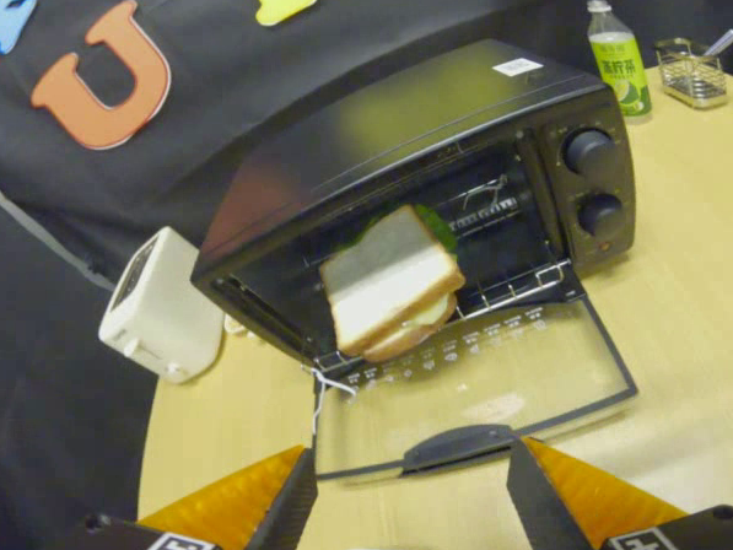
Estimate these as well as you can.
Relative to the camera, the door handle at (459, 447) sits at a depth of 238 millimeters.
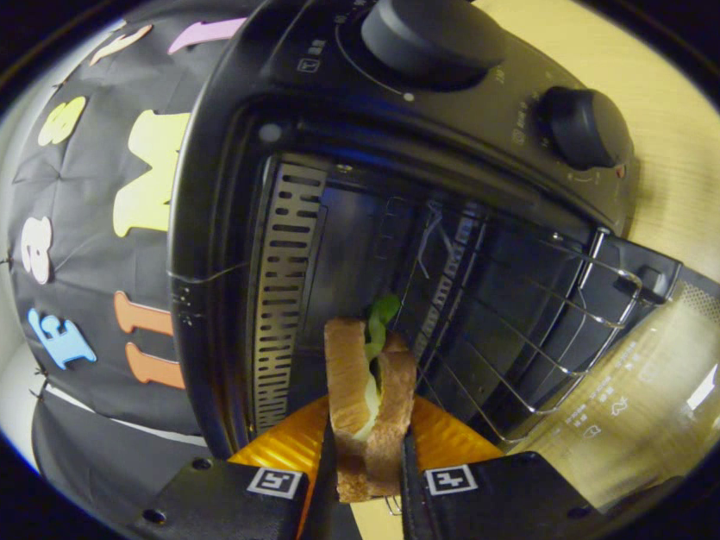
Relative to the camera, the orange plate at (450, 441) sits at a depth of 81 millimeters.
